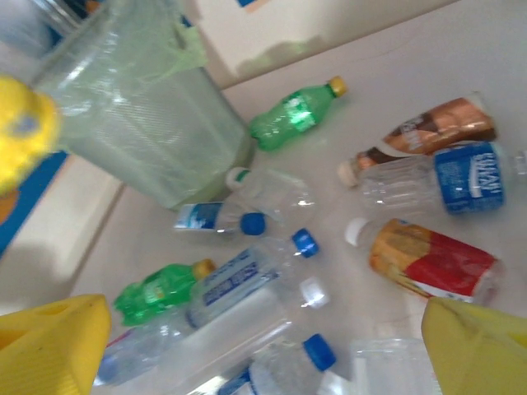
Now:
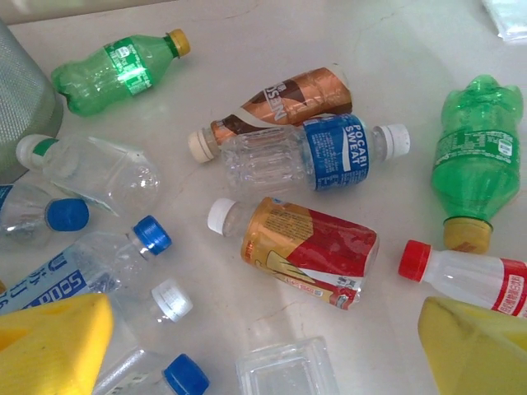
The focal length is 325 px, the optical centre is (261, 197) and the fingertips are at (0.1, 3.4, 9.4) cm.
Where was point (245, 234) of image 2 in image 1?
[371, 247]
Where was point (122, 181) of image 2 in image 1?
[287, 201]
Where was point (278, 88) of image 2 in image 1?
[415, 121]
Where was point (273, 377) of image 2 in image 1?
[379, 362]
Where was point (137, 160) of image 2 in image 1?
[299, 186]
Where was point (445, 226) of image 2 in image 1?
out of view
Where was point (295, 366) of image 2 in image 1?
[396, 357]
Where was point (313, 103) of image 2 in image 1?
[448, 132]
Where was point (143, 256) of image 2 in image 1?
[297, 258]
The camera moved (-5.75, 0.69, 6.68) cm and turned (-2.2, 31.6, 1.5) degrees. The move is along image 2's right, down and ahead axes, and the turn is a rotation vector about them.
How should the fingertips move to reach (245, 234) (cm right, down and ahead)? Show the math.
Same point in image 1: (371, 247)
Lens distortion: small
Corrected for the turn = (371, 247) rotated by (2.2, -31.6, -1.5) degrees = (188, 232)
Parallax in x = 188 - 245 = -57 px
Pixels from centre = 188 - 261 = -73 px
Depth = (focal length · move right - pixels from centre · move ahead) / parallax = (325 · (-5.75) - (-73) · 6.68) / (-57) = (-1868.75 - (-487.64)) / (-57) = -1381.11 / (-57) = 24.2 cm
Right of the camera = (x - centre x) · depth / focal length = (245 - 261) · 24.2 / 325 = -1.2 cm
Down from the camera = (y - centre y) · depth / focal length = (234 - 197) · 24.2 / 325 = 2.8 cm
Offset = (right, down, depth) - fingertips = (-1.2, 2.8, 24.2) - (0.1, 3.4, 9.4) = (-1.3, -0.6, 14.8) cm
If I closed now, would that point be between the fingertips? no
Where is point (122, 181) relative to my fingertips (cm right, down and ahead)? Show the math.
Same point in image 1: (287, 201)
Lens distortion: small
Corrected for the turn = (287, 201) rotated by (2.2, -31.6, -1.5) degrees = (95, 190)
Parallax in x = 95 - 122 = -27 px
Pixels from centre = 95 - 261 = -166 px
Depth = (focal length · move right - pixels from centre · move ahead) / parallax = (325 · (-5.75) - (-166) · 6.68) / (-27) = (-1868.75 - (-1108.88)) / (-27) = -759.87 / (-27) = 28.1 cm
Right of the camera ≈ -12.2 cm
Down from the camera ≈ -1.4 cm
Offset = (right, down, depth) - fingertips = (-12.2, -1.4, 28.1) - (0.1, 3.4, 9.4) = (-12.3, -4.8, 18.7) cm
If I closed now, would that point be between the fingertips? no
